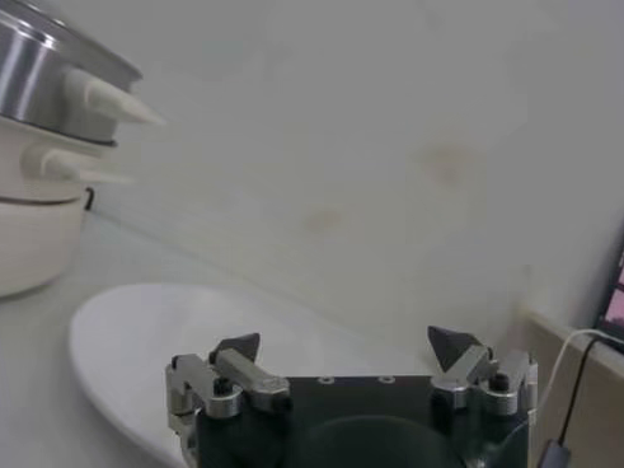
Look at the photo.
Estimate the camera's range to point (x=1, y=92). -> 28.4 centimetres
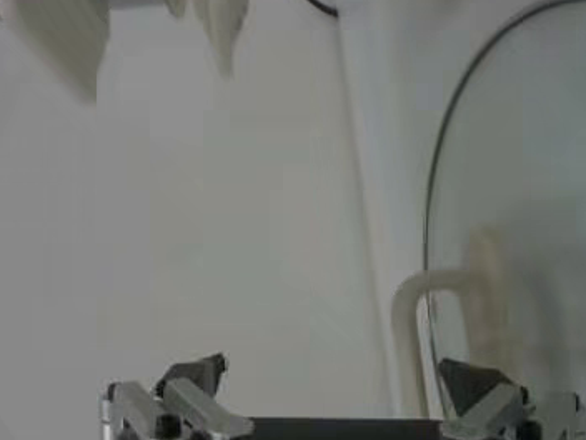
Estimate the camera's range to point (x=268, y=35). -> 54.1 centimetres
